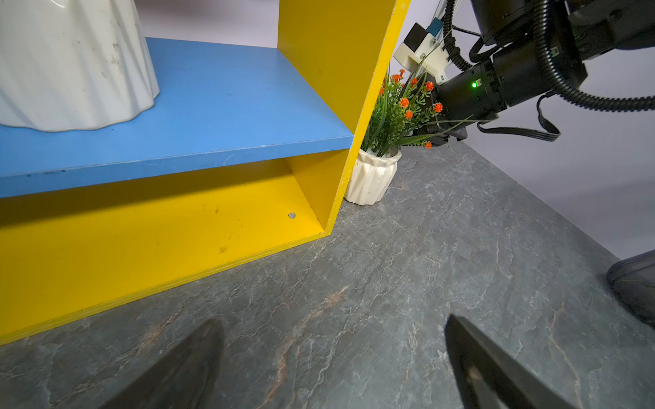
Q: What is the lateral distance, with direction, from the gripper tips to the white pot seen at (78, 80), in inches? Positive means right.
A: -5.3
Q: How much does the wrist need to advance for the fingertips to be even with the white pot seen at (78, 80), in inches?
A: 3.0
Q: how about the white pot seen at (78, 80), up or down from the gripper axis in the gripper cam?
A: up
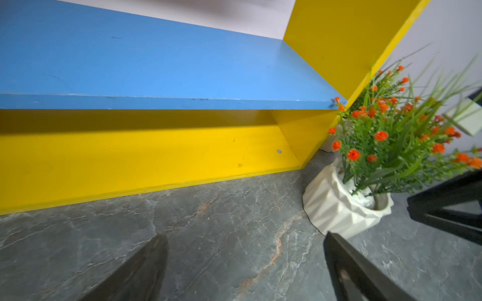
Q: What is the lateral distance, with direction, from the gripper tips to the orange-blossomed plant, in inches? Count right as positive.
A: 6.5
Q: How much does the wrist need to advance for the fingertips to be even with the orange-blossomed plant, in inches?
A: 4.2
Q: how about the orange-blossomed plant, up or down from the gripper axis in the gripper cam?
A: up
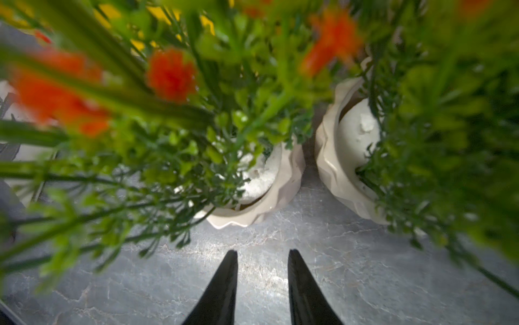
Q: What is the lateral distance, with direction, from the gripper tips to the white pot seen at (280, 194), in inches? Count right as positive.
A: 0.4
Q: How much does the wrist need to advance for the fingertips to be even with the white pot seen at (280, 194), in inches?
A: 0.8
Q: how about the white pot seen at (280, 194), up or down from the gripper axis in the gripper cam?
A: up
